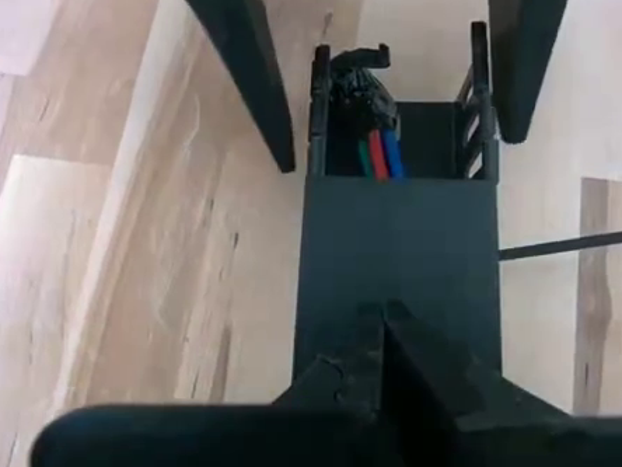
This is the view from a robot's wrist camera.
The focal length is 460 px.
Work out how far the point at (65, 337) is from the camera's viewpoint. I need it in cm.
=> 16 cm
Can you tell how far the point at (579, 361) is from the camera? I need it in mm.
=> 138 mm
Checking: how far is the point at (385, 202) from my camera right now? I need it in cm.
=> 11 cm
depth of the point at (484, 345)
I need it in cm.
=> 10 cm
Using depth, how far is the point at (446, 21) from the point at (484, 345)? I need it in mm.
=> 123 mm
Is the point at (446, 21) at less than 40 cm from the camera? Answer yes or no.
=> yes
